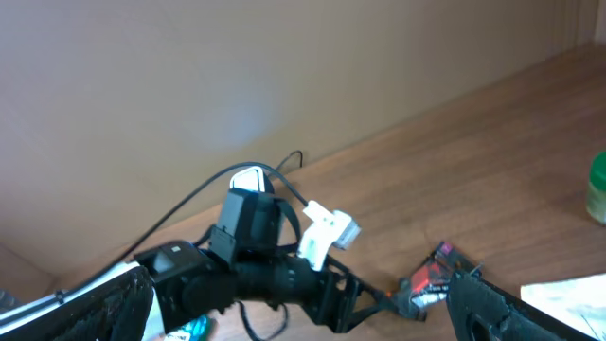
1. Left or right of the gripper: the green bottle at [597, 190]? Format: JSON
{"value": "right"}
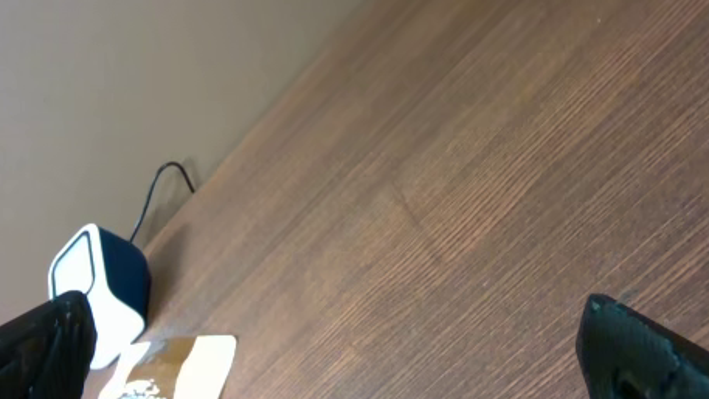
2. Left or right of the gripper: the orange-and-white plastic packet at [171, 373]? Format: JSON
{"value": "left"}
